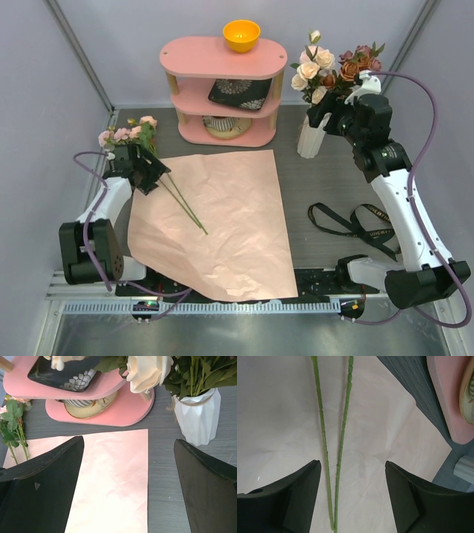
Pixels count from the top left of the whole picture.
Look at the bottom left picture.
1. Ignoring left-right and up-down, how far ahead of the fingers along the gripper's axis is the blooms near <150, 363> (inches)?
approximately 2.2 in
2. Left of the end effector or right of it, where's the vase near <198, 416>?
right
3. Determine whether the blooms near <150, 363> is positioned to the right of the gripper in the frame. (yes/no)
yes
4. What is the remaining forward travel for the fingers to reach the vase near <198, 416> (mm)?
approximately 114 mm
